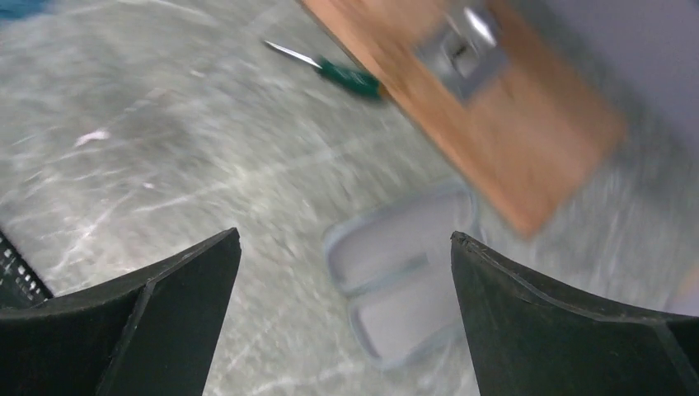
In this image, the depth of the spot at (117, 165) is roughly 38.9 cm.
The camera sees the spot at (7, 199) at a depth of 36.7 cm.
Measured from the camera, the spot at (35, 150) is 38.1 cm away.
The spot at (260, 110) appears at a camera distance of 42.4 cm.
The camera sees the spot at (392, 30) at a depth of 45.7 cm.
